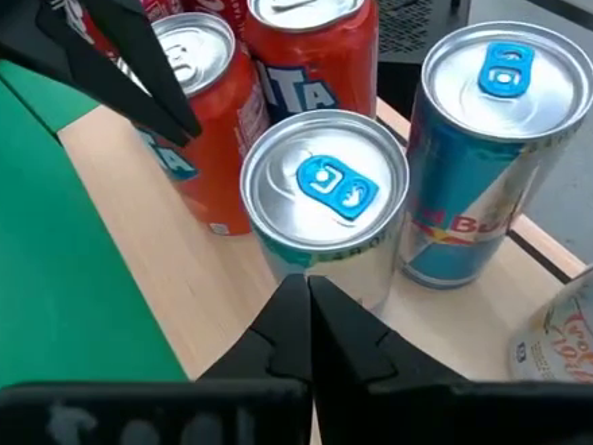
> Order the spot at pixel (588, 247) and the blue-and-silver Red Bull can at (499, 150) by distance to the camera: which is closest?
blue-and-silver Red Bull can at (499, 150)
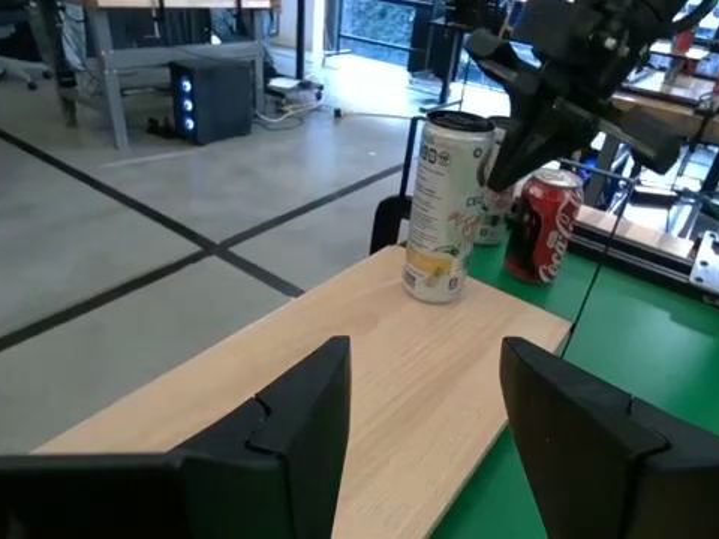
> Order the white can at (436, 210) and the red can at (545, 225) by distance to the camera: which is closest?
white can
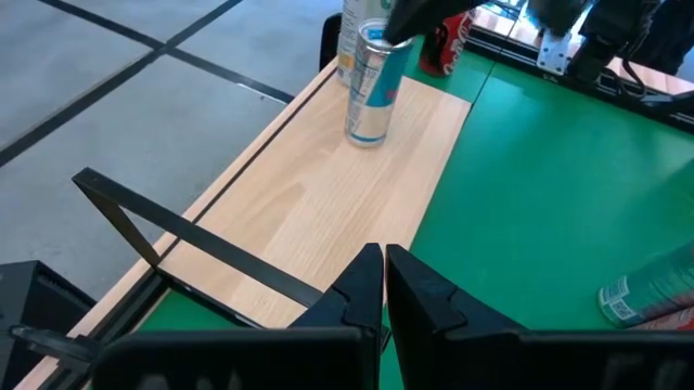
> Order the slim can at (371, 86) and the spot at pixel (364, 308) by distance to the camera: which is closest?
spot at pixel (364, 308)
